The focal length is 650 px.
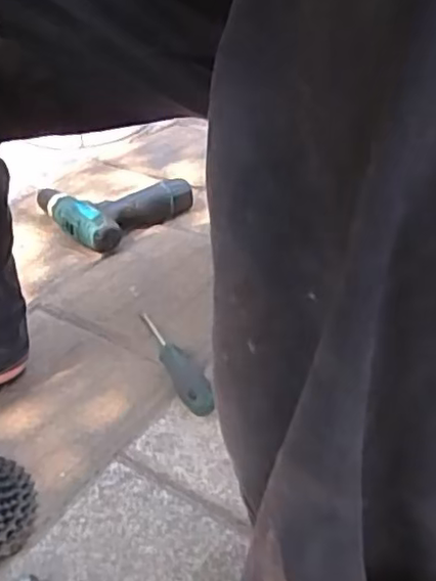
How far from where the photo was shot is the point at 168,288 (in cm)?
84.4

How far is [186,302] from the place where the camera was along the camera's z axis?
826mm

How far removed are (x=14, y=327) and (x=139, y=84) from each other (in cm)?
30.1

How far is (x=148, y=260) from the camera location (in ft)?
2.927

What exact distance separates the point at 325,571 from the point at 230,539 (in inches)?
14.36

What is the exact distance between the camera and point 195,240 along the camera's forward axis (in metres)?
0.927

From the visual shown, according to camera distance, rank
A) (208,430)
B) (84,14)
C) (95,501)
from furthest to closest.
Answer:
(208,430) → (95,501) → (84,14)

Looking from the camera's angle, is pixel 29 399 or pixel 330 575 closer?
pixel 330 575

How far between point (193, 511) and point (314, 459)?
1.364 feet

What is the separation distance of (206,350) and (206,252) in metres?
0.195

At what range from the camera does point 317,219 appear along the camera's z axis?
19.3cm

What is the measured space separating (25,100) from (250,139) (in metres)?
0.355

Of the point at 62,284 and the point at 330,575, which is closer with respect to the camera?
the point at 330,575

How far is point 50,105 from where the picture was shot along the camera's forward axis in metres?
0.502

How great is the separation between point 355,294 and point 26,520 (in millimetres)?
483

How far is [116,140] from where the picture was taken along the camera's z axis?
123.4 centimetres

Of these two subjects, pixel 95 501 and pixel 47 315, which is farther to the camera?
pixel 47 315

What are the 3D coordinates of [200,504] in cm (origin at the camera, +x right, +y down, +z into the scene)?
(-1.8, 18.7, 57.5)

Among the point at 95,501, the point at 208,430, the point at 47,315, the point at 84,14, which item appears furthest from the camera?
the point at 47,315

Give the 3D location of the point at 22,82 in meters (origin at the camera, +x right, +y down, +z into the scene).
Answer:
(-0.152, -0.161, 0.480)

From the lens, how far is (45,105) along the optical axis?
502mm

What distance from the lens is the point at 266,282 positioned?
220mm

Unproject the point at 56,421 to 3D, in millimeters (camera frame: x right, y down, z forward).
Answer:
(-167, 135, 654)
